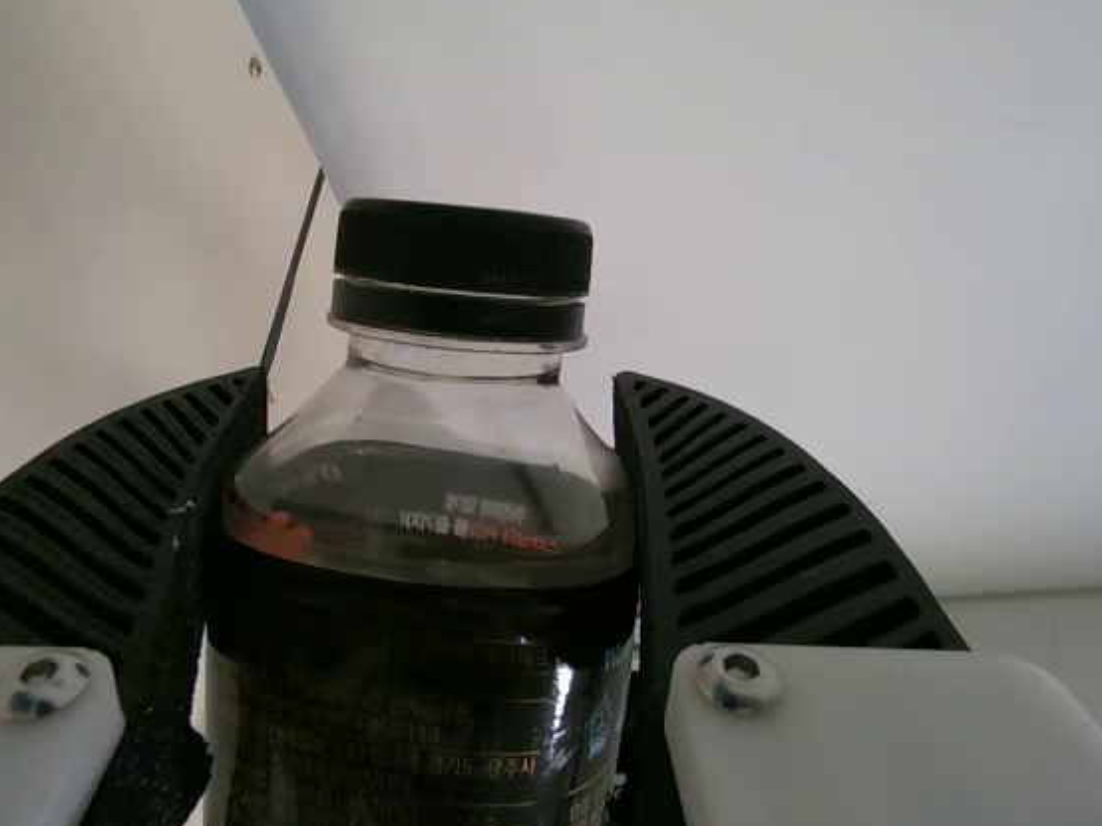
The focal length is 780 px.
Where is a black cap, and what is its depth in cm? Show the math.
Location: (426, 267)
Edge pixels: (455, 337), (468, 208)
Size in the image = sqrt((468 - 455)^2 + (337 - 208)^2) = 130 px
Real size ≈ 1.7 cm
Depth = focal length * real size / size in the image = 780 * 1.7 / 130 = 10.2 cm
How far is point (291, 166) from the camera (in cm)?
64.2
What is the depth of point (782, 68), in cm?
51.9
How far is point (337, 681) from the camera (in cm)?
8.9
